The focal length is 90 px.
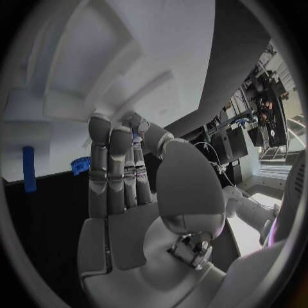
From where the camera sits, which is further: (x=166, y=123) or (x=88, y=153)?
(x=166, y=123)

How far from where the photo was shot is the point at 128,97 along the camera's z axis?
8.8 cm

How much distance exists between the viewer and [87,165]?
0.189m

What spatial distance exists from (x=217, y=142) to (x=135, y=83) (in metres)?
1.311

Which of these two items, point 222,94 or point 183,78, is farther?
point 222,94

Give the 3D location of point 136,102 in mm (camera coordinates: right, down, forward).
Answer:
(-17, -50, 97)

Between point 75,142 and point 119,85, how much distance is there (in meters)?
0.110

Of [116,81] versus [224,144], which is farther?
[224,144]

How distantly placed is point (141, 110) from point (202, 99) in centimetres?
14.9

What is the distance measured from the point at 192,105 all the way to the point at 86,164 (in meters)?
0.280

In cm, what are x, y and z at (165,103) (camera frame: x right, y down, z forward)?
(2.3, -6.3, 12.6)

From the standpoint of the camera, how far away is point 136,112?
0.381 ft

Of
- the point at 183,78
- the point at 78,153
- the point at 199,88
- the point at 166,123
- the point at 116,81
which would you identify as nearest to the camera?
the point at 116,81

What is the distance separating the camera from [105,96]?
71mm

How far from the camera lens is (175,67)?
7.0cm

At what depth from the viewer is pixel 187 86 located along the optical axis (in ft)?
0.337

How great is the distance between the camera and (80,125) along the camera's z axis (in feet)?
0.278

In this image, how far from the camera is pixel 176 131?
14.90 inches

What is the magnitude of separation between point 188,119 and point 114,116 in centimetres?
25.3

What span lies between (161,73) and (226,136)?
124.5 centimetres

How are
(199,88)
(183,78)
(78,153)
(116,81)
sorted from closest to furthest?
1. (116,81)
2. (183,78)
3. (199,88)
4. (78,153)

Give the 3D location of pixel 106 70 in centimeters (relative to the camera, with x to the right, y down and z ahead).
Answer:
(-3.4, -5.1, 4.9)

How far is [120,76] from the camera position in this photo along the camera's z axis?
0.061m
